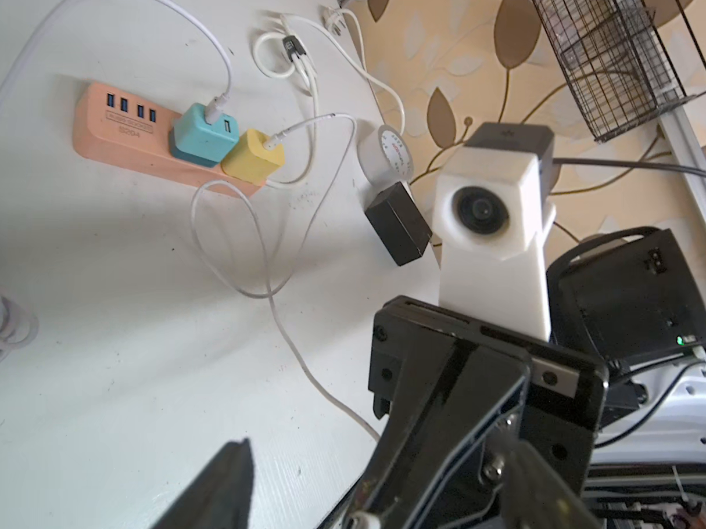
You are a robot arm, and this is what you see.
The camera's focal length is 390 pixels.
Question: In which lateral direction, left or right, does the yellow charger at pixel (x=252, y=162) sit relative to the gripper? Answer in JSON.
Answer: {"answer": "left"}

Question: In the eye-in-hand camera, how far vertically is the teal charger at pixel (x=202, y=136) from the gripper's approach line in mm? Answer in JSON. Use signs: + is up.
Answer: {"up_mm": 16}

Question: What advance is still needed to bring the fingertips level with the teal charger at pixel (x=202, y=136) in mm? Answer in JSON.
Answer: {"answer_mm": 256}

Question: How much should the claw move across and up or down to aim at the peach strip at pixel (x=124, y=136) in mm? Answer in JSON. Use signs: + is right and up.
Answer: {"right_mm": -199, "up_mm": 19}

